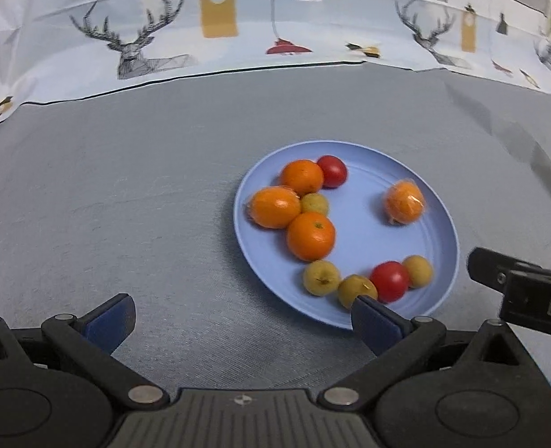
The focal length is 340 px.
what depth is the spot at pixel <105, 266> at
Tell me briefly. Close to 9.4 in.
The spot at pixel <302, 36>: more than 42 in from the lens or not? nope
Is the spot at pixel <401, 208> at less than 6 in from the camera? nope
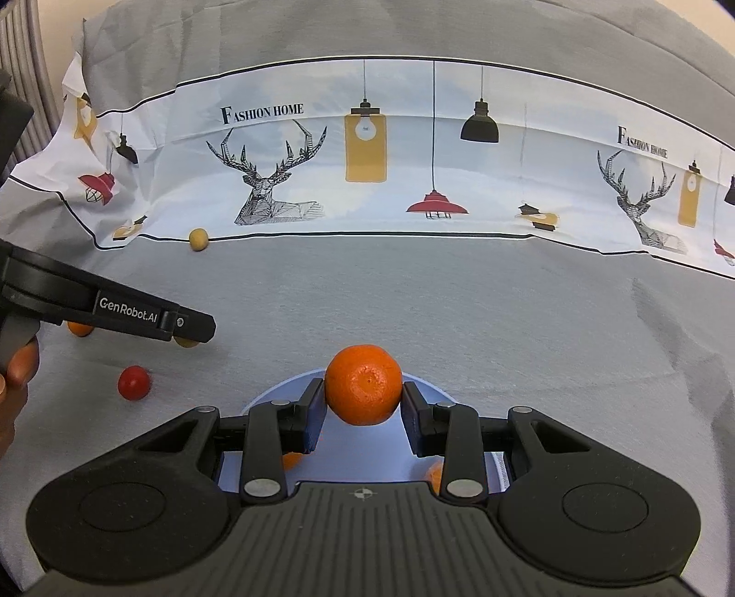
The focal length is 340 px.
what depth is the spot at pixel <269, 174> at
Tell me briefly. Close to 19.4 in.
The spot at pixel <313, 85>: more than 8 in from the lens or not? yep
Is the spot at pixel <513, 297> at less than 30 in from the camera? yep
